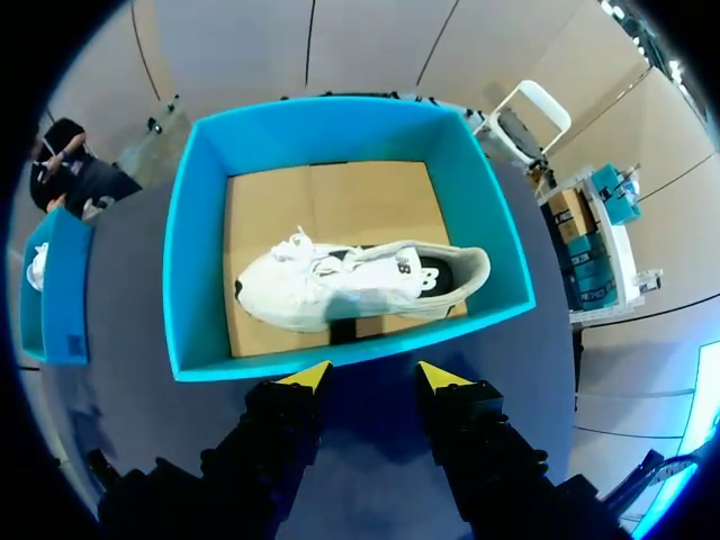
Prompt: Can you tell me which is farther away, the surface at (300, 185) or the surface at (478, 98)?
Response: the surface at (478, 98)

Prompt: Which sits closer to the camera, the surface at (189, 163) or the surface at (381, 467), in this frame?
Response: the surface at (189, 163)

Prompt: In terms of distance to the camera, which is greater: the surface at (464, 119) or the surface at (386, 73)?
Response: the surface at (386, 73)

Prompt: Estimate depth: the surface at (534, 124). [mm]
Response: approx. 1355 millimetres

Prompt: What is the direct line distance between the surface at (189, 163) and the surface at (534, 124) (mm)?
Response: approx. 2270 millimetres

